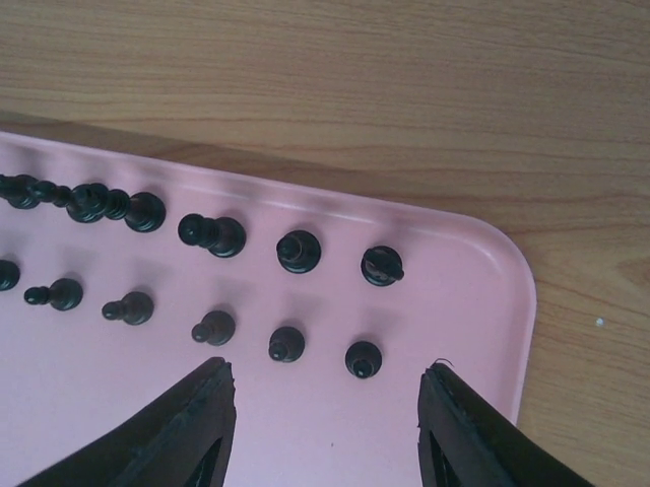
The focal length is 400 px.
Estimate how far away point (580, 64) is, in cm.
17.9
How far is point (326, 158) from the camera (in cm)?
18.8
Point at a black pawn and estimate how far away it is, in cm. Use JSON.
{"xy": [134, 308], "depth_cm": 17.9}
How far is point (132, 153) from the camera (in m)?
0.201
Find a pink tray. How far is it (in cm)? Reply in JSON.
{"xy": [317, 426], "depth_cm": 17.4}
